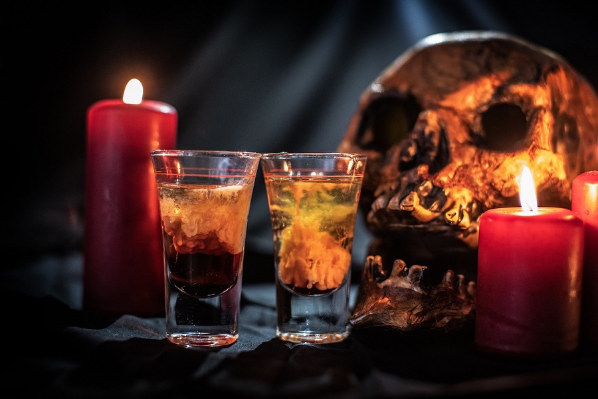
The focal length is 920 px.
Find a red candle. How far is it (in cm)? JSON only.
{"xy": [125, 205], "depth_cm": 47.9}
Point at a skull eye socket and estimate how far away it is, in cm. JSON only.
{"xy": [387, 122], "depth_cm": 50.7}
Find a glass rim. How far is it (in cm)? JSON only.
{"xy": [205, 152], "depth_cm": 42.2}
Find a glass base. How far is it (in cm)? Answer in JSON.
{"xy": [312, 337], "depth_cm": 44.1}
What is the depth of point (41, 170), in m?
0.62
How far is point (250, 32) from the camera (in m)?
0.64
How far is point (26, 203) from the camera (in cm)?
61.5
